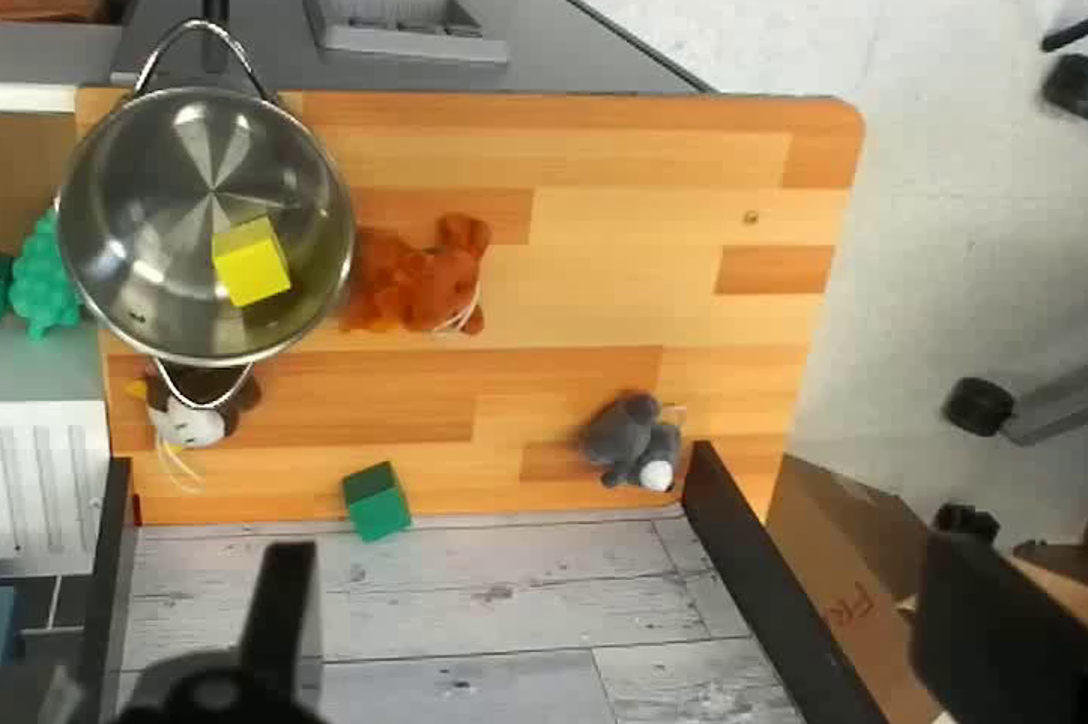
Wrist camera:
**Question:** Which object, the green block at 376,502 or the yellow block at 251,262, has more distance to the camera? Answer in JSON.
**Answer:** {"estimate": "green block"}

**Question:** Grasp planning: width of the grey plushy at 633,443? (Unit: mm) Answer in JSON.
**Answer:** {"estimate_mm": 51}

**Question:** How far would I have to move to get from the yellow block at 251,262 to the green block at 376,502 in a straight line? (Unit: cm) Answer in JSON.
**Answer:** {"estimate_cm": 16.5}

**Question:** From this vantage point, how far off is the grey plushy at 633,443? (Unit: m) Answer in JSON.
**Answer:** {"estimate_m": 0.631}

